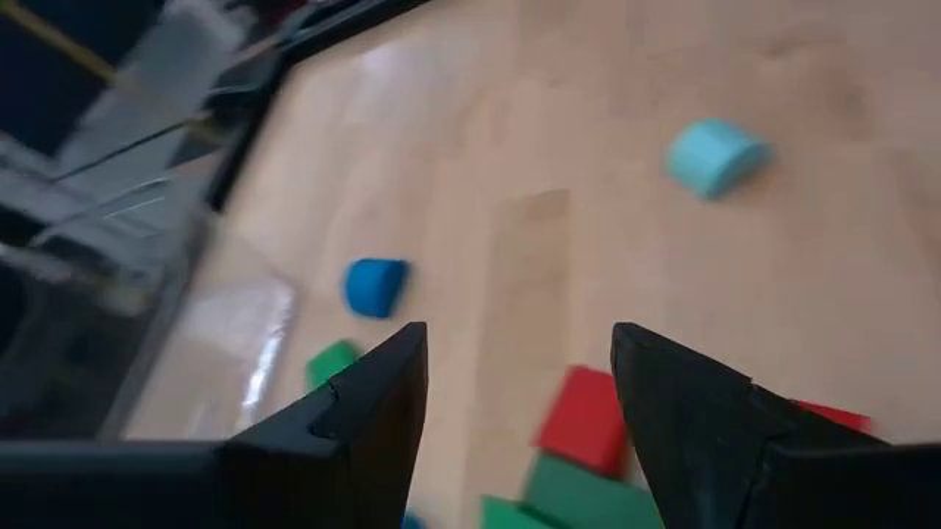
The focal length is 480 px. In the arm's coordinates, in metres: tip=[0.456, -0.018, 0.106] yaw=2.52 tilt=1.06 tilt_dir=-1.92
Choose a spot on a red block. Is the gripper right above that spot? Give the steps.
Red block: at (588, 419)
Going straight down, the gripper lands at: (606, 451)
Error right in the picture ≈ -0.006 m
Error up in the picture ≈ 0.013 m
Picture right, in the arm's axes = (cos(yaw), sin(yaw)) = (cos(2.52), sin(2.52)) = (-0.813, 0.582)
Picture up, in the arm's axes = (-sin(yaw), cos(yaw)) = (-0.582, -0.813)
Move = error right * picture right + error up * picture up = -0.006 * (-0.813, 0.582) + 0.013 * (-0.582, -0.813) = (-0.003, -0.014) m
Goal = tip + move = (0.456, -0.018) + (-0.003, -0.014) = (0.453, -0.032) m
Length of the move = sqrt((-0.003)^2 + (-0.014)^2) = 0.014 m
Lined up (within 0.02 m)? 0.014 < 0.02, so yes
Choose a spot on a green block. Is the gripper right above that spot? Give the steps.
Green block: at (566, 492)
Going straight down, the gripper lands at: (606, 451)
Error right in the picture ≈ -0.019 m
Error up in the picture ≈ -0.011 m
Picture right, in the arm's axes = (cos(yaw), sin(yaw)) = (cos(2.52), sin(2.52)) = (-0.813, 0.582)
Picture up, in the arm's axes = (-sin(yaw), cos(yaw)) = (-0.582, -0.813)
Move = error right * picture right + error up * picture up = -0.019 * (-0.813, 0.582) + (-0.011) * (-0.582, -0.813) = (0.022, -0.002) m
Goal = tip + move = (0.456, -0.018) + (0.022, -0.002) = (0.478, -0.020) m
Length of the move = sqrt(0.022^2 + (-0.002)^2) = 0.022 m
Lined up (within 0.02 m)? 0.022 >= 0.02, so no
